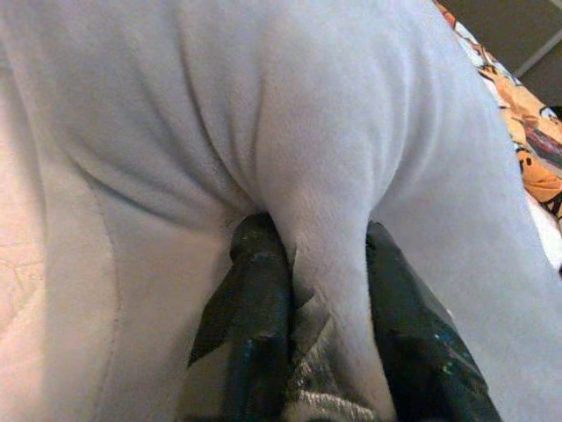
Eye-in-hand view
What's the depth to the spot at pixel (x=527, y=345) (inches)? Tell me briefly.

The camera is separated from the spot at pixel (x=527, y=345) by 4.3 inches.

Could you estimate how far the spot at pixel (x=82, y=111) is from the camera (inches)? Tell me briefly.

The spot at pixel (x=82, y=111) is at a depth of 3.3 inches.

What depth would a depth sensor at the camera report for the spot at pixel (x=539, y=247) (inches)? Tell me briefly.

The distance from the camera to the spot at pixel (x=539, y=247) is 4.9 inches.

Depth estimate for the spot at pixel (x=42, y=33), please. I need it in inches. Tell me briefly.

The distance between the lens and the spot at pixel (x=42, y=33) is 3.1 inches.

